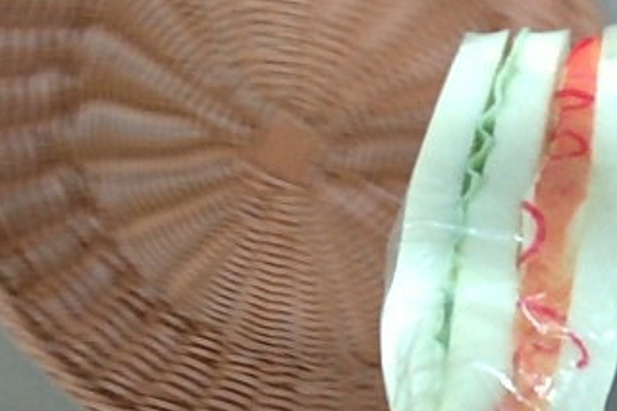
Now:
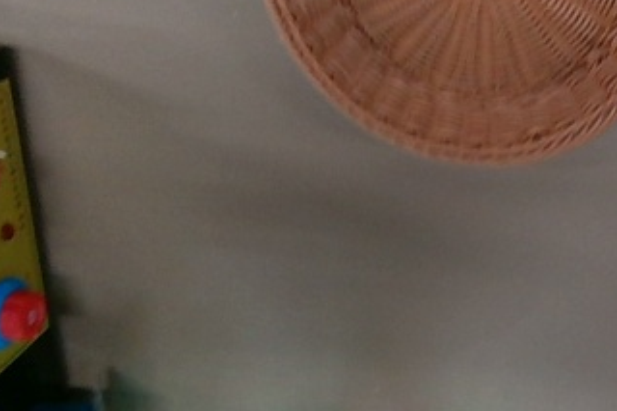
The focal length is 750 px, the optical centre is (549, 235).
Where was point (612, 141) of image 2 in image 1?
out of view
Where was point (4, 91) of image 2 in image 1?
out of view
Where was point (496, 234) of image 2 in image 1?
out of view
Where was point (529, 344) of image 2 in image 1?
out of view
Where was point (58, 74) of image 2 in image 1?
out of view
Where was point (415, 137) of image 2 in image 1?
out of view
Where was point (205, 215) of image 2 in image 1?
out of view
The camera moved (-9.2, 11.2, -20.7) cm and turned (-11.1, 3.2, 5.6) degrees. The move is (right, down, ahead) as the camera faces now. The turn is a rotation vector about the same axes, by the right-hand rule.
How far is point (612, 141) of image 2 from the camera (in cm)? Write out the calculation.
Same point in image 1: out of view, so can't triangulate
Depth ≈ 59.9 cm
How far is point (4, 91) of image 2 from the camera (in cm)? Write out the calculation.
Same point in image 1: out of view, so can't triangulate
Depth ≈ 57.1 cm
